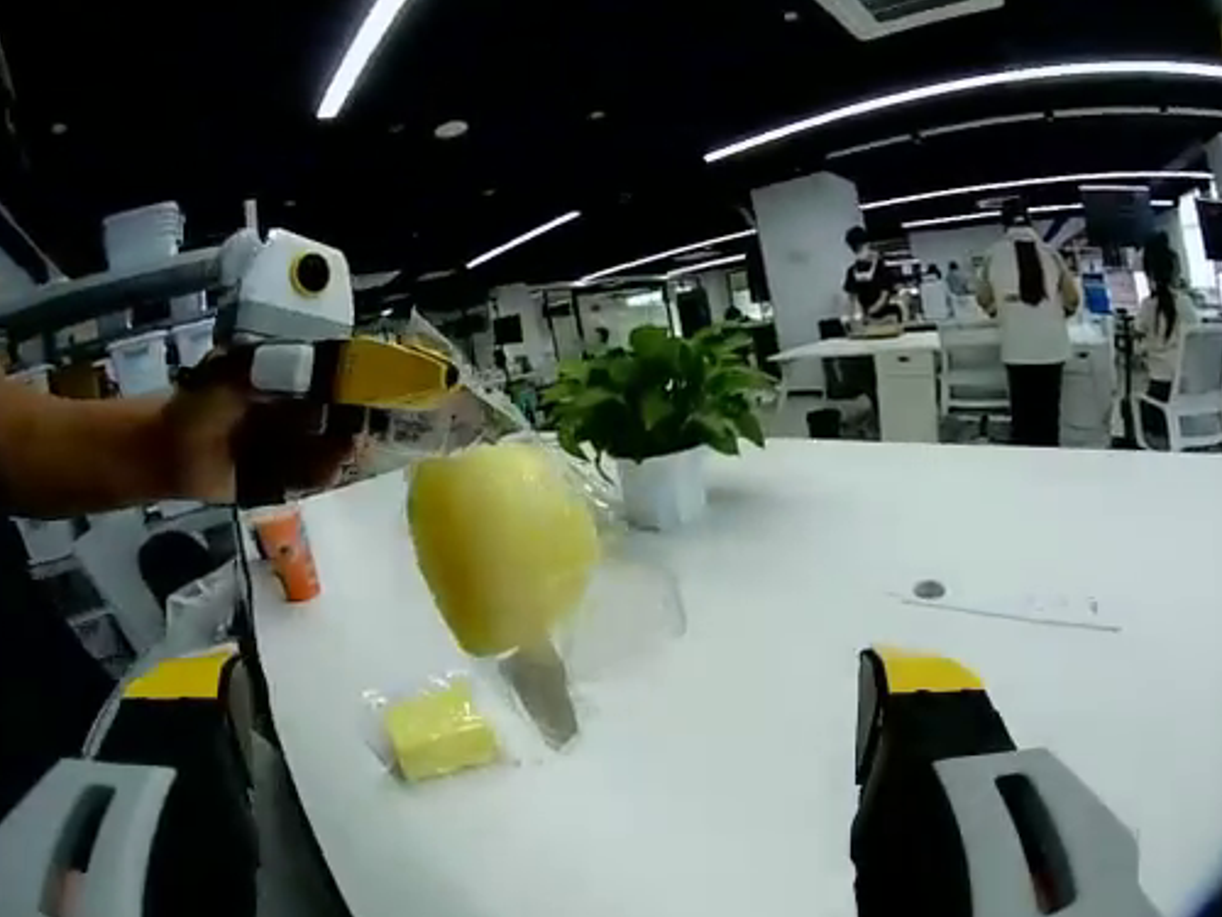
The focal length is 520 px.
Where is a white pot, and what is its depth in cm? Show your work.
Pixel: (661, 490)
Edges: (625, 498), (702, 485)
Size in pixels = sqrt((702 - 625)**2 + (498 - 485)**2) = 78 px
Physical size ~ 12.6 cm
Depth = focal length * physical size / size in pixels = 520 * 12.6 / 78 = 84.0 cm
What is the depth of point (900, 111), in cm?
309.4
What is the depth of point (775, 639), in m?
0.460
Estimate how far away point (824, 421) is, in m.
3.406
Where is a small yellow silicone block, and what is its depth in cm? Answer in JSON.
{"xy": [438, 734], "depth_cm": 36.3}
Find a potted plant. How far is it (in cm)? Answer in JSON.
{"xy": [661, 399], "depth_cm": 72.7}
